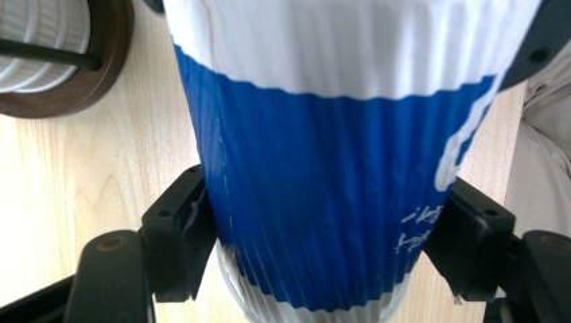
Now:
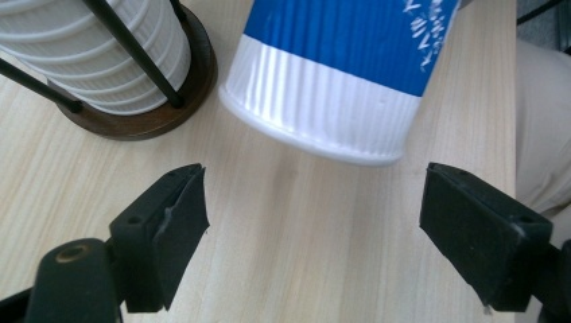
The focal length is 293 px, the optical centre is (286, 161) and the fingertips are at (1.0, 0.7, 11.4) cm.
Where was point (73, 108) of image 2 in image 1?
out of view
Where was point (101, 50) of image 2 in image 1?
out of view
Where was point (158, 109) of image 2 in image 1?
[76, 77]
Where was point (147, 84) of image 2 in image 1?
[32, 64]
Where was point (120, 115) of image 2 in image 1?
[35, 92]
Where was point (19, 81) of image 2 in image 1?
out of view
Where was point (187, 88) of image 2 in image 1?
[99, 41]
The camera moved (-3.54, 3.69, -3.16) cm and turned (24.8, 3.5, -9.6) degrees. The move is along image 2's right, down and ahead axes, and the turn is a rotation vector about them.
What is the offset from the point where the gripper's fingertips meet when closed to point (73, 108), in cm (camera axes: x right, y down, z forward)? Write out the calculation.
Match in image 1: out of view, so can't triangulate
Estimated depth ~ 18.2 cm
Right of the camera ~ -13.4 cm
Down from the camera ~ -3.4 cm
From the fingertips = (right, down, depth) - fingertips = (-13.4, -3.4, 18.2) - (1.0, 0.7, 11.4) = (-14.4, -4.1, 6.8) cm
Between the fingers? no
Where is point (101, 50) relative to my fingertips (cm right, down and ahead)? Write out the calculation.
Match in image 1: out of view, so can't triangulate
Estimated depth ~ 12.8 cm
Right of the camera = (x - centre x) * depth / focal length = (101 - 286) * 12.8 / 293 = -8.1 cm
Down from the camera = (y - centre y) * depth / focal length = (50 - 161) * 12.8 / 293 = -4.8 cm
From the fingertips = (right, down, depth) - fingertips = (-8.1, -4.8, 12.8) - (1.0, 0.7, 11.4) = (-9.1, -5.5, 1.4) cm
Between the fingers? no
